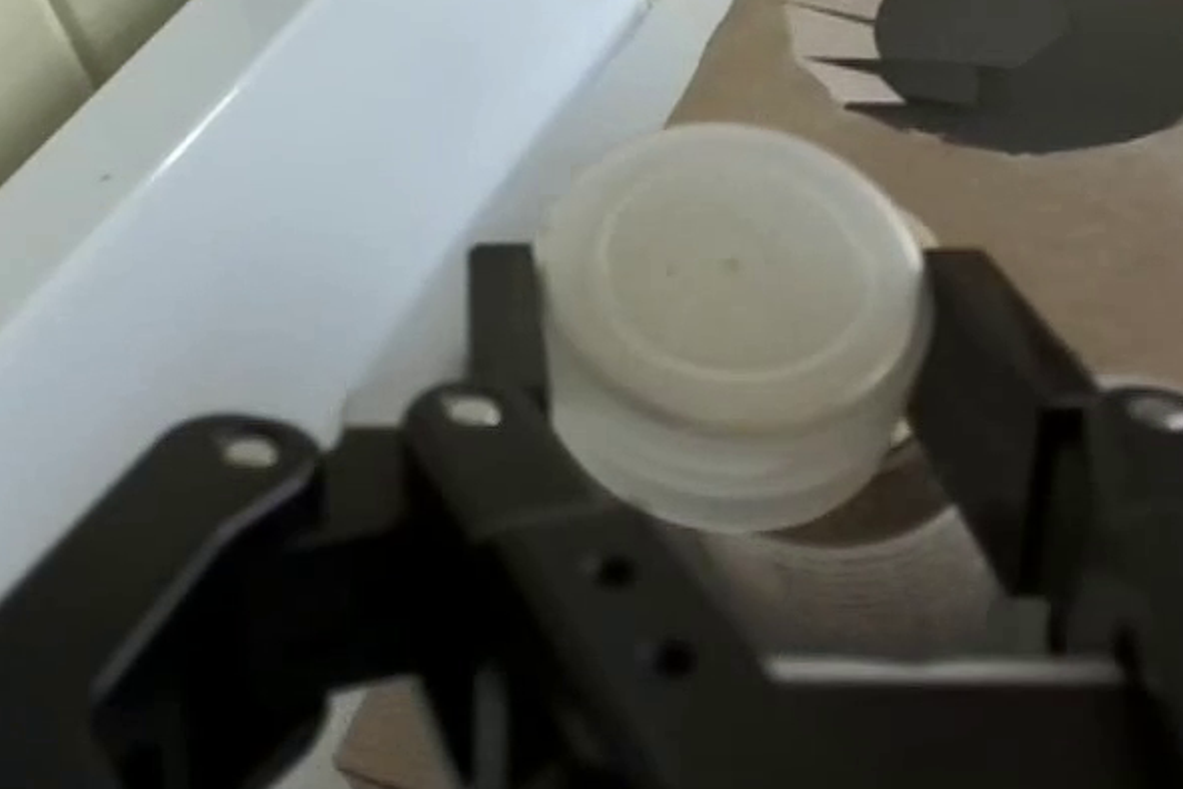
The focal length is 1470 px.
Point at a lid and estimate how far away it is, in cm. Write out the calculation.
Pixel: (733, 301)
Edge pixels: (729, 123), (729, 533)
Apparent size = 533 - 123 = 410 px
Real size: about 4.8 cm
Distance from the camera = focal length * real size / apparent size = 1470 * 4.8 / 410 = 17.2 cm
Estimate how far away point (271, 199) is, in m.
0.34
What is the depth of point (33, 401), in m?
0.29
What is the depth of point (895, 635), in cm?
17.4
